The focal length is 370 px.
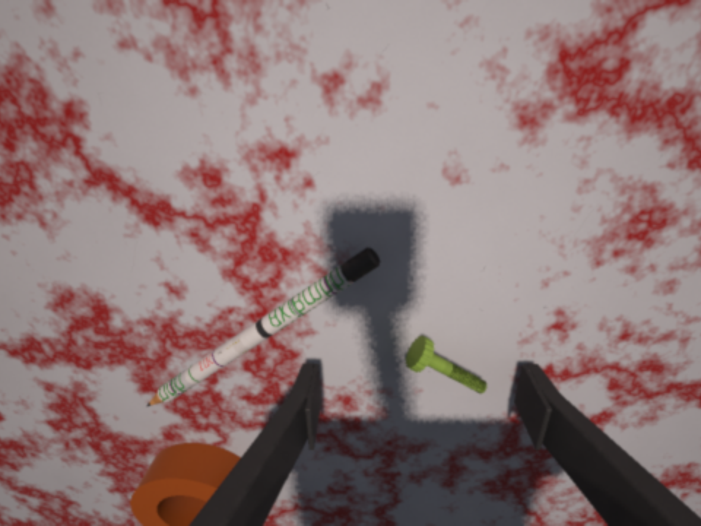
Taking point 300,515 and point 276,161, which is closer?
point 276,161

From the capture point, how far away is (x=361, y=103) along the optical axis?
0.115m

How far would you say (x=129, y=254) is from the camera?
0.148 metres

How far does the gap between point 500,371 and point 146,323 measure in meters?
0.152

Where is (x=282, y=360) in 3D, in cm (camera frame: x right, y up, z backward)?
(-2.9, -4.2, -16.5)

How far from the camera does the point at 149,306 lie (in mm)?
158

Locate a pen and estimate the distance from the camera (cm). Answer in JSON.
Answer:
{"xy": [270, 325], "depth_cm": 14.7}

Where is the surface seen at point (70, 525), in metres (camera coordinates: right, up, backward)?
(-0.170, -0.160, -0.240)

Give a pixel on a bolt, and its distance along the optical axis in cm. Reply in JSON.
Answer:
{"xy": [425, 357], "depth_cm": 14.1}

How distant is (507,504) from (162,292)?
208mm

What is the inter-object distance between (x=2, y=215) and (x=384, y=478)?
0.204m

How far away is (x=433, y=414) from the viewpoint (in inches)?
6.82

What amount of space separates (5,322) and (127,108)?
4.54 inches

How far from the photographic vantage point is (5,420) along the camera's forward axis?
0.650ft

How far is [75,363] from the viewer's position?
176 mm

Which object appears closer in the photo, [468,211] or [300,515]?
[468,211]

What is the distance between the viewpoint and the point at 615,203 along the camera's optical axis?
12.1cm

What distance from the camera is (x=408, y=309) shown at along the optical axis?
0.148 m
